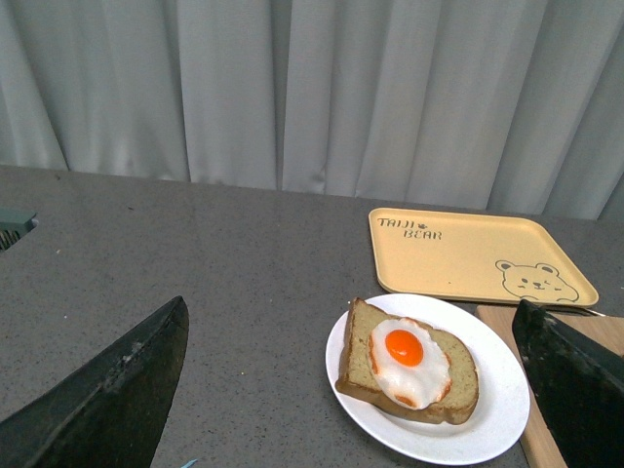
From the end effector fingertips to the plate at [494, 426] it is 13 inches.
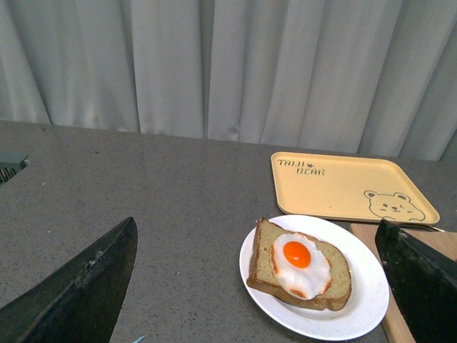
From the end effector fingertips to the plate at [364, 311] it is 13 inches.
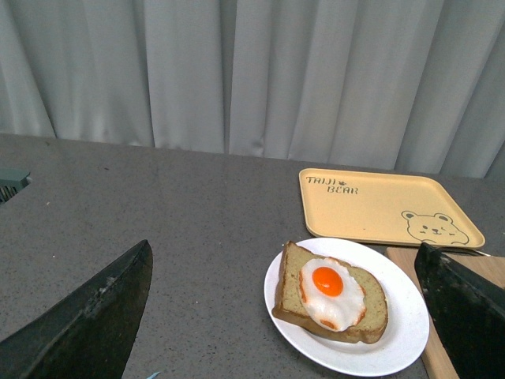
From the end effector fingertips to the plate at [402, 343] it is 13 inches.
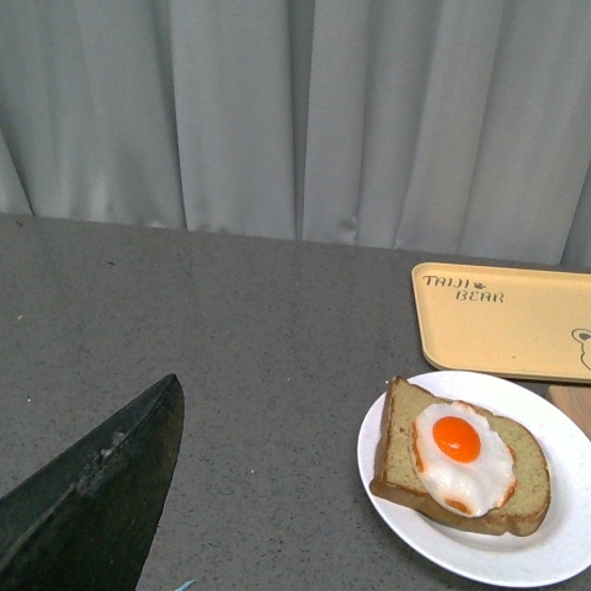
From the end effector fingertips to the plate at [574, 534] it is 13 inches.
